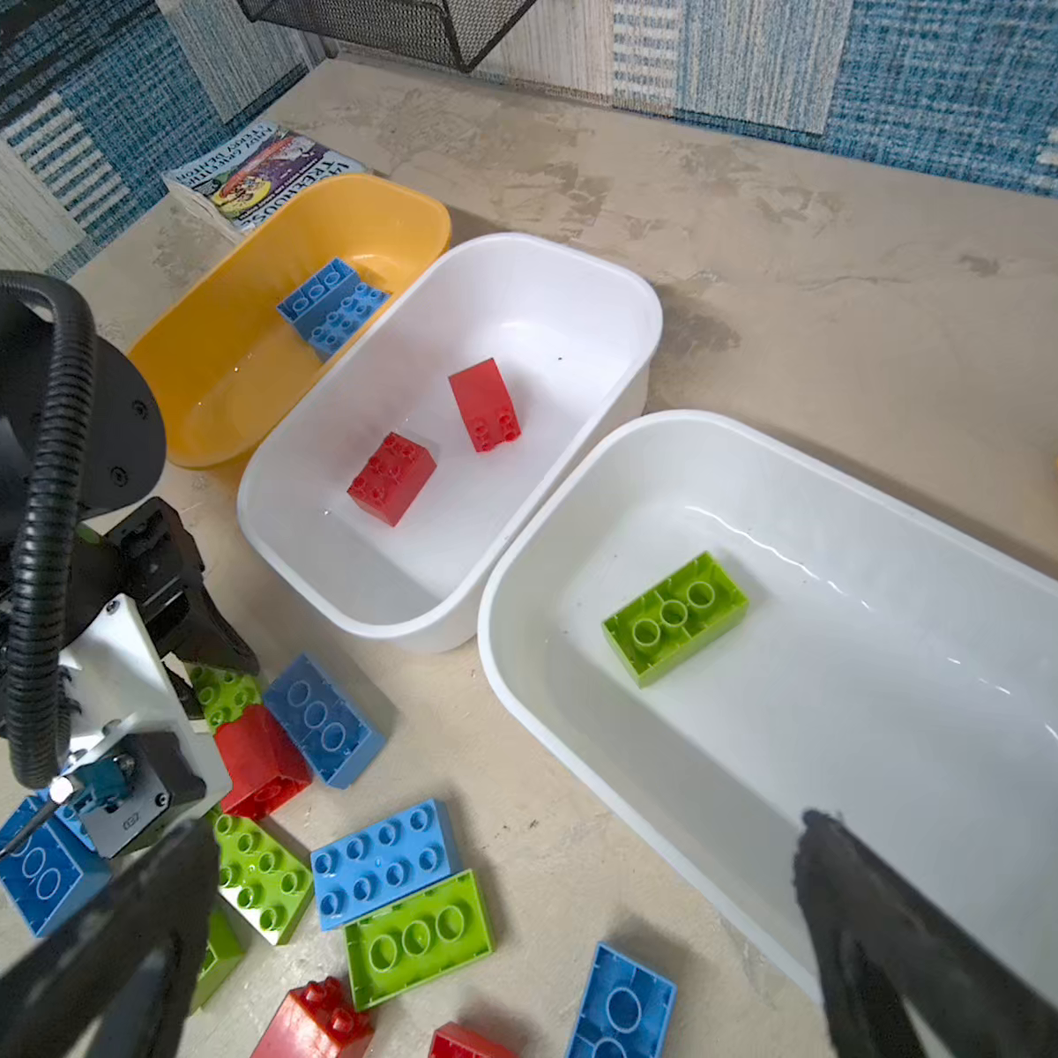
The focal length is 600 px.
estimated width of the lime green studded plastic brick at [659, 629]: 3.5 centimetres
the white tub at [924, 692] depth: 26.7 centimetres
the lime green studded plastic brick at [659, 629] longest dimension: 6.5 centimetres
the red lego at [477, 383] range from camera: 37.4 centimetres
